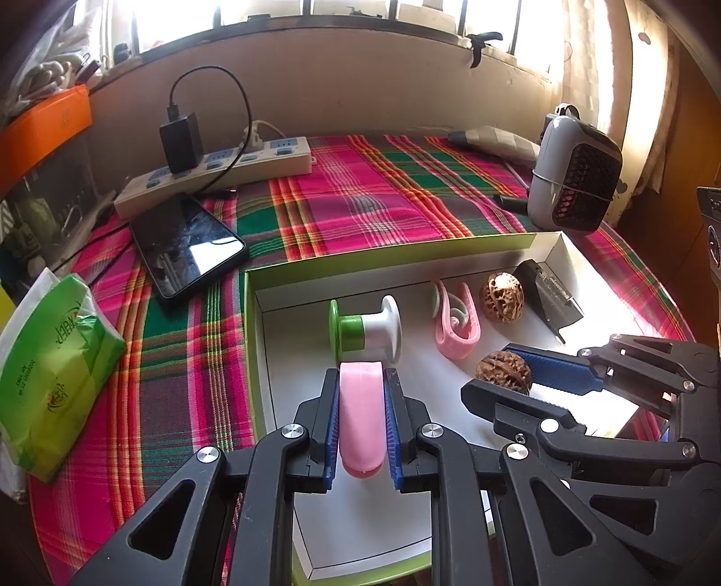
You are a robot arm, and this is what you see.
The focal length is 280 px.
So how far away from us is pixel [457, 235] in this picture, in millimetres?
225 millimetres
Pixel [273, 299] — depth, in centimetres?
15.4 centimetres
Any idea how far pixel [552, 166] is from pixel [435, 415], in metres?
0.249 metres
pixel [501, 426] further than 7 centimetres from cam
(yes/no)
yes
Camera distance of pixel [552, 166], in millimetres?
195 millimetres
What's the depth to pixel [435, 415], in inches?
5.1 inches
